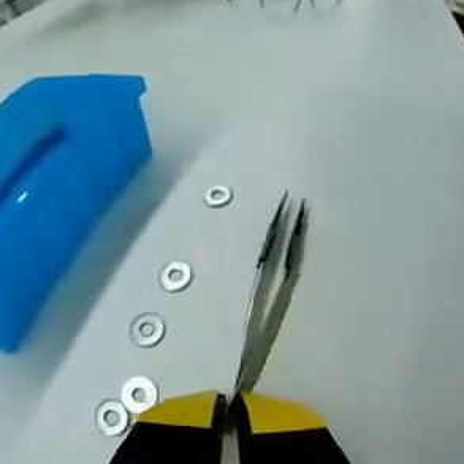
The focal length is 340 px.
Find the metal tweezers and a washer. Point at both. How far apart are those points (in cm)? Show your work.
Metal tweezers: pixel (266, 315), depth ≈ 14.3 cm
Washer: pixel (140, 395), depth ≈ 12.4 cm
Difference in the image plane ≈ 6.2 cm
Depth difference = 14.3 - 12.4 = 1.9 cm
Straight-line distance = √(difference in the image plane² + depth difference²) = √(6.2² + 1.9²) = 6.5 cm
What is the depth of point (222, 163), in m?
0.20
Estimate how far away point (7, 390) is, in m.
0.12
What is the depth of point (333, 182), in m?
0.19
